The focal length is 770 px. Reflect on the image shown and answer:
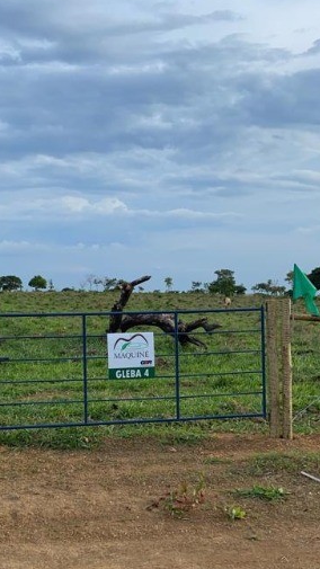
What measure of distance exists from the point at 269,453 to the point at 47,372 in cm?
725

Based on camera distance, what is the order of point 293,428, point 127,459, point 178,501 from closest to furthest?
1. point 178,501
2. point 127,459
3. point 293,428

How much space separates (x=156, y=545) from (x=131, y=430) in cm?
343

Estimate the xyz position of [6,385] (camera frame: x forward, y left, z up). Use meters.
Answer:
(13.48, 2.73, -1.80)

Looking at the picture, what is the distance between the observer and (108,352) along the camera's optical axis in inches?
372

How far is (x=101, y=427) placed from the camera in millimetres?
9759

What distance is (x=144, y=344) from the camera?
9.52 meters

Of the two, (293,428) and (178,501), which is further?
(293,428)

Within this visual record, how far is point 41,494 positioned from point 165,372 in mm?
8541

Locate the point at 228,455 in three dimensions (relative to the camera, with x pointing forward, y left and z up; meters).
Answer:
(8.75, -0.78, -1.96)

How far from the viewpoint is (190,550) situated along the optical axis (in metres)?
6.14

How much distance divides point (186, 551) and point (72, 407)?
574 centimetres

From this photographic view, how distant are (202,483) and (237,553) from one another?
1.35 meters

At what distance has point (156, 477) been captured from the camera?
7.92 meters

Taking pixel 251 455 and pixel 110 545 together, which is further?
pixel 251 455

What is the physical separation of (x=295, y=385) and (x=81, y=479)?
6.27 metres

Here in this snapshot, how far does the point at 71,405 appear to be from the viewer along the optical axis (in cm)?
1182

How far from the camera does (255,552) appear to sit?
6136 mm

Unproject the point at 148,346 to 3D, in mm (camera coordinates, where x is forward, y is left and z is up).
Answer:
(9518, 147, -771)

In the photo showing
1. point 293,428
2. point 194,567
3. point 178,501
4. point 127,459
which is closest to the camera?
point 194,567

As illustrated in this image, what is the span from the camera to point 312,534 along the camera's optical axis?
6.58 meters

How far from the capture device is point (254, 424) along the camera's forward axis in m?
10.3

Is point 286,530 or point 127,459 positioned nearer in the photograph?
point 286,530
